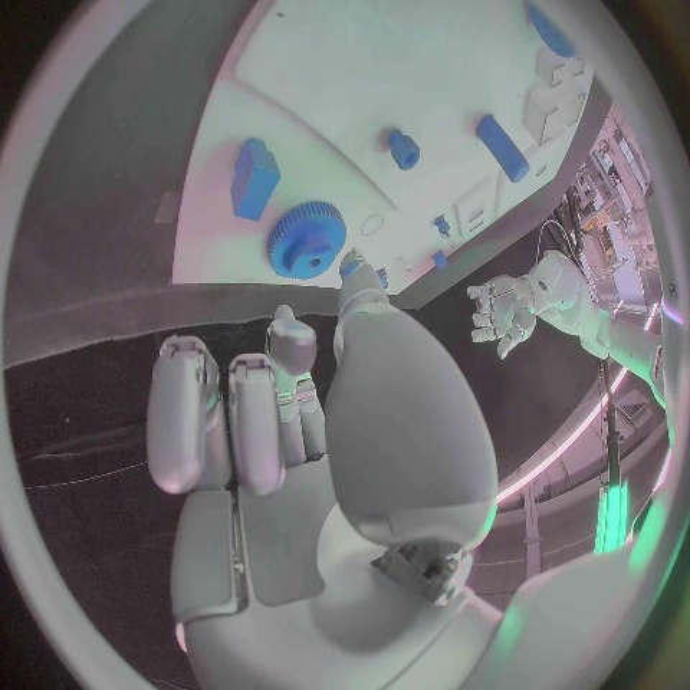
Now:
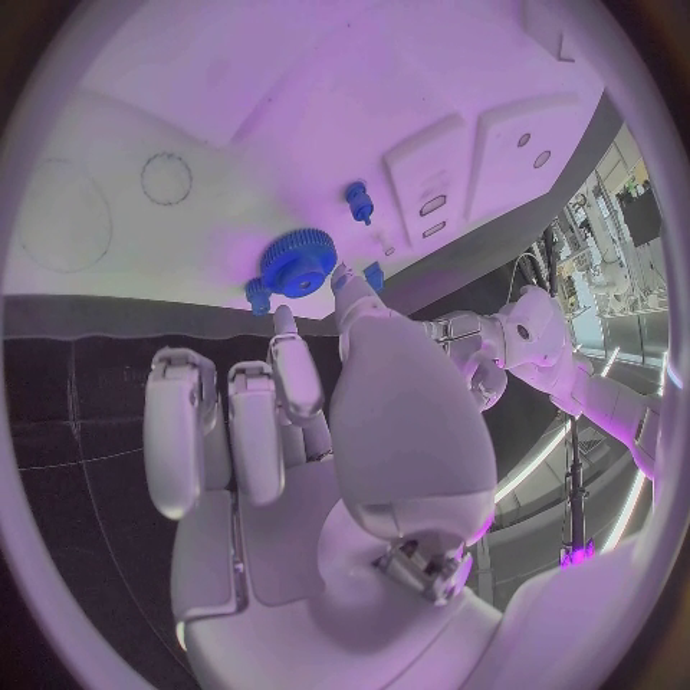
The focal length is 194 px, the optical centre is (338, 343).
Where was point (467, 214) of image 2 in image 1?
[496, 210]
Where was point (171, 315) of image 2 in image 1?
[323, 295]
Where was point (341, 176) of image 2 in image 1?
[438, 211]
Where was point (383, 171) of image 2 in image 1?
[455, 204]
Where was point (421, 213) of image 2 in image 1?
[473, 218]
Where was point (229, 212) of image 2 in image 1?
[389, 232]
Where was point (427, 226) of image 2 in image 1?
[475, 223]
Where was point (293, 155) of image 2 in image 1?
[423, 207]
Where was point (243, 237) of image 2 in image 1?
[388, 244]
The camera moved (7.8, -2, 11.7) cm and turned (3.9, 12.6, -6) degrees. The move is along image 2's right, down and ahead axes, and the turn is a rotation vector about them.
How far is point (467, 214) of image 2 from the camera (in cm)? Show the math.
Match in image 1: (496, 210)
Lens distortion: too large to triangulate
Depth ≈ 15.6 cm
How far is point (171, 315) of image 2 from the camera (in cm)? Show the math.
Match in image 1: (323, 295)
Lens distortion: too large to triangulate
Depth ≈ 13.8 cm
